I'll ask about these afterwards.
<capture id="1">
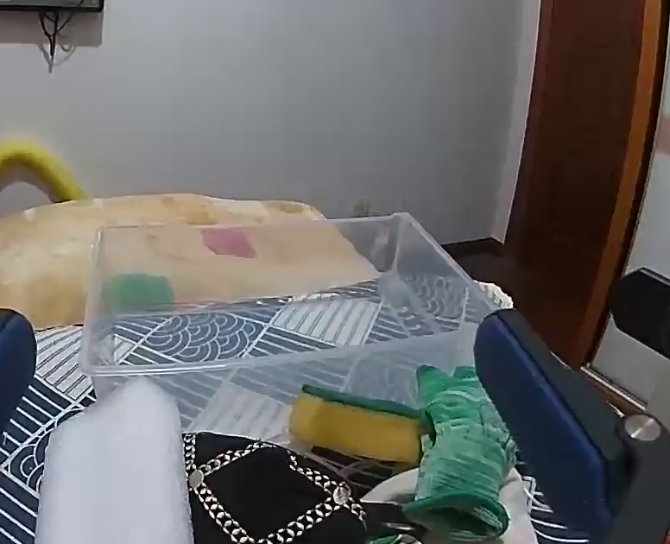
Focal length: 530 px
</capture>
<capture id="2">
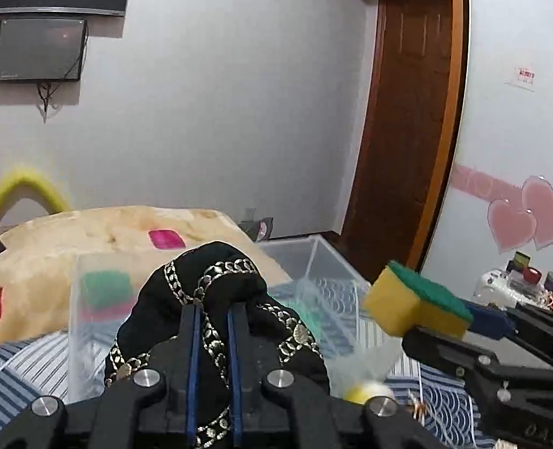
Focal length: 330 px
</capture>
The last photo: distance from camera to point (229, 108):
167 cm
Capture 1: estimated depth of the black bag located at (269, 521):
22 cm
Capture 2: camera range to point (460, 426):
25 cm
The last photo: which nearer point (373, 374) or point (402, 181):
point (373, 374)
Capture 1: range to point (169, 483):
22 cm
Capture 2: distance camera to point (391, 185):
214 cm
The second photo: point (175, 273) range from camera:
13 cm
